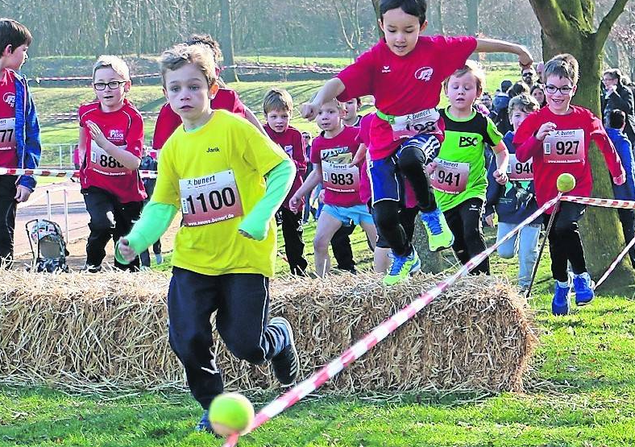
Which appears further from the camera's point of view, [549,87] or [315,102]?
[549,87]

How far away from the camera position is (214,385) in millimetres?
10543

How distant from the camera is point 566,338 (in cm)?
1654

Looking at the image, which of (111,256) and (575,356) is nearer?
(575,356)

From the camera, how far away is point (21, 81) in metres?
16.2

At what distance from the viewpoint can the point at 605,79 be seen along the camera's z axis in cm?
3138

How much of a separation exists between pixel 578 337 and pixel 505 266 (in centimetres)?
1027

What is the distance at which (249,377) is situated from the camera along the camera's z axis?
44.0 ft

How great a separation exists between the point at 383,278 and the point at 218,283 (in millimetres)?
3800

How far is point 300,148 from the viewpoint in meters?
18.9

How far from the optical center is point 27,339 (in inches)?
553

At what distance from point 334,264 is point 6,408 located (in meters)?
16.5

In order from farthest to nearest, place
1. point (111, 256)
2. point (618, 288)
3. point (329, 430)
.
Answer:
point (111, 256)
point (618, 288)
point (329, 430)

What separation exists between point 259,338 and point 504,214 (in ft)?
35.6

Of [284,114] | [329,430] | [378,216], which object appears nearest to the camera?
[329,430]

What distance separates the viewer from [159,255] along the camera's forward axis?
33.0 metres

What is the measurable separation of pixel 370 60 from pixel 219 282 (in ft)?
10.4

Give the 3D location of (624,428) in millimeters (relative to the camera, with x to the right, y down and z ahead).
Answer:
(1738, 1165, 11321)

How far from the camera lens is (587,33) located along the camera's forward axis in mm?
21840

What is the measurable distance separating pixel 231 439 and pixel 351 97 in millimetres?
7068

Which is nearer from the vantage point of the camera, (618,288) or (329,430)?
(329,430)

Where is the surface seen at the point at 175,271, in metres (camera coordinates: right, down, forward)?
(-0.74, 0.25, 10.40)

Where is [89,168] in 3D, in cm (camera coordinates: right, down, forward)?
(-184, -44, 1615)
